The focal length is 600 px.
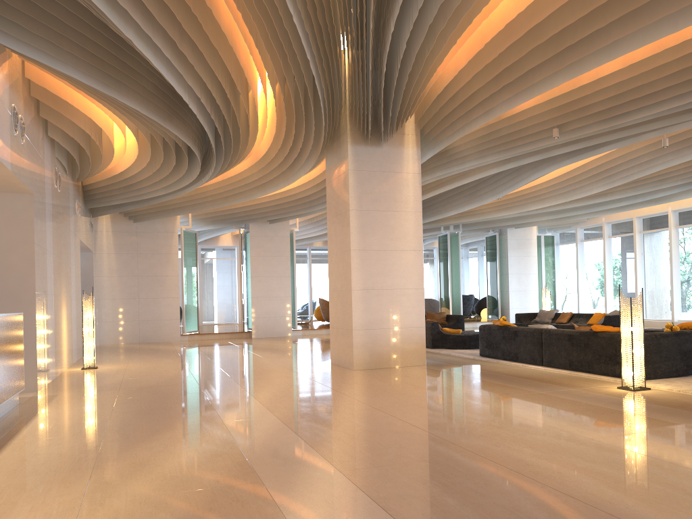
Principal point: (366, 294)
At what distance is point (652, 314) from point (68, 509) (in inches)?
740

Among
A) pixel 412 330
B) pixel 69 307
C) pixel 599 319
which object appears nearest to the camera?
pixel 412 330

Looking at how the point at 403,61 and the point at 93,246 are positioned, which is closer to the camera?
the point at 403,61

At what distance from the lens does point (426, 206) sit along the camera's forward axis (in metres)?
18.2

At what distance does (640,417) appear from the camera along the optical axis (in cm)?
527

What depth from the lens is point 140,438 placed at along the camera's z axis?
16.3 feet

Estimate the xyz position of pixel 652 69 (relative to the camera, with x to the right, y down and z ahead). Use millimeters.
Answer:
(3584, -2812, 7517)

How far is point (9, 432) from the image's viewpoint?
5.31 metres

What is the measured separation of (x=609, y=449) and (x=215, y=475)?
270cm

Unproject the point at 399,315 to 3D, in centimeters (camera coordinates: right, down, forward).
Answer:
(53, 34, 960)

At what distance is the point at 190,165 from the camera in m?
11.8

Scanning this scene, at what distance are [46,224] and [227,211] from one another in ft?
29.8

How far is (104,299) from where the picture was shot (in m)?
17.2

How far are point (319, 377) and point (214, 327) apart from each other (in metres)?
14.8

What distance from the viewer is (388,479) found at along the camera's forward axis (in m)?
3.65

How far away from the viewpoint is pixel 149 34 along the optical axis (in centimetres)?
551

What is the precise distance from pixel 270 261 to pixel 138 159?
22.1 ft

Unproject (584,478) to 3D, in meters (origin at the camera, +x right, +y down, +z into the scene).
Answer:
(1.30, 1.10, 3.57)

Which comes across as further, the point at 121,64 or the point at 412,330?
the point at 412,330

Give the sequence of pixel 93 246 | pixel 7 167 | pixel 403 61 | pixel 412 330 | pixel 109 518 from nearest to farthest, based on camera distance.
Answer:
1. pixel 109 518
2. pixel 7 167
3. pixel 403 61
4. pixel 412 330
5. pixel 93 246

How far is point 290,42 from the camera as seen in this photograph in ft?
21.5

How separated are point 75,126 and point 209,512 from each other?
8321 mm
